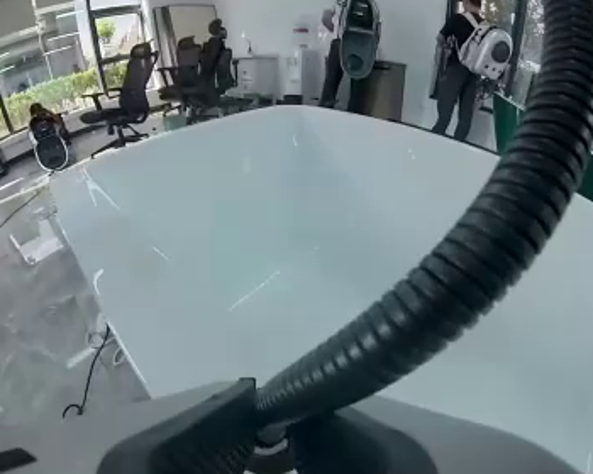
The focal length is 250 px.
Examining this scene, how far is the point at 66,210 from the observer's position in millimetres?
356

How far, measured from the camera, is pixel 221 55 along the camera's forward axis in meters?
2.382

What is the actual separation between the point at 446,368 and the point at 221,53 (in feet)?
10.357

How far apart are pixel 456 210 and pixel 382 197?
202 millimetres

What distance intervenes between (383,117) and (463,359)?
262.0 cm

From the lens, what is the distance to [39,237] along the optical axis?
3.613ft

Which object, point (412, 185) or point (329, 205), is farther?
point (329, 205)

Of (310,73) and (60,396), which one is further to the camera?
(310,73)

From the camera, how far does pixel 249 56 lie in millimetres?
3329

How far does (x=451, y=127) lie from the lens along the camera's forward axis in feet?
8.158

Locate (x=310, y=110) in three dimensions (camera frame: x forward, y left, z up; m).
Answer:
(0.768, -0.049, 0.398)

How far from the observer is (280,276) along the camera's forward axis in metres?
0.785

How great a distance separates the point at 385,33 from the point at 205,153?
3.063 m

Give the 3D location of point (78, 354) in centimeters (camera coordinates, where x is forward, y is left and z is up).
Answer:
(61.4, 71.3, -38.0)

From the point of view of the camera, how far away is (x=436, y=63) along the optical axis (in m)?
2.321

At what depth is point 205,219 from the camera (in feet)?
2.021
